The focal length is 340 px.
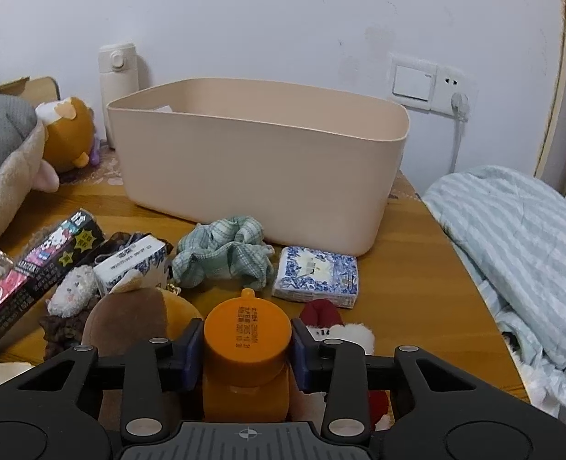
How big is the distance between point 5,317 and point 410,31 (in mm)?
660

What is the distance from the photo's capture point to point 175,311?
16.9 centimetres

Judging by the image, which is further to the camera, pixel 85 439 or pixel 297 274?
pixel 297 274

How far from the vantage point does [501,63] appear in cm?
50.7

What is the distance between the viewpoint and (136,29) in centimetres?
47.9

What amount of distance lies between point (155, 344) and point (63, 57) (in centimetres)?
64.9

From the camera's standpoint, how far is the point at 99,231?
0.739 feet

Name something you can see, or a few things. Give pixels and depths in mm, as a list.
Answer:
- beige plastic bin [259, 165]: 271 mm
- orange-capped bottle [247, 335]: 113 mm
- striped blanket [525, 266]: 337 mm
- green scrunchie [224, 259]: 236 mm
- wall socket [433, 82]: 535 mm
- small milk carton [134, 264]: 190 mm

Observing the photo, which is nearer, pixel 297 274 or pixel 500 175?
pixel 297 274

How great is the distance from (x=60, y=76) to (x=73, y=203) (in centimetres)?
33.4

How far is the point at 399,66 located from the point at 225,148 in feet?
1.37

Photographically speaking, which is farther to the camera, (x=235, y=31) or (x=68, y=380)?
(x=235, y=31)

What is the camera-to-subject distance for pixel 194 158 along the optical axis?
0.29 metres

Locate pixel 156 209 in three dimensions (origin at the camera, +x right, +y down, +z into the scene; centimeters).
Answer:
(-13.6, -2.3, 35.3)

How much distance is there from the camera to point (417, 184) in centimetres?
64.4

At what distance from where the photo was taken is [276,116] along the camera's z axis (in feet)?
1.48

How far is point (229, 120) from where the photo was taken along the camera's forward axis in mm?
254

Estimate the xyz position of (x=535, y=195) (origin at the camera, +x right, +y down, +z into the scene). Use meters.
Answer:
(0.372, -0.054, 0.400)
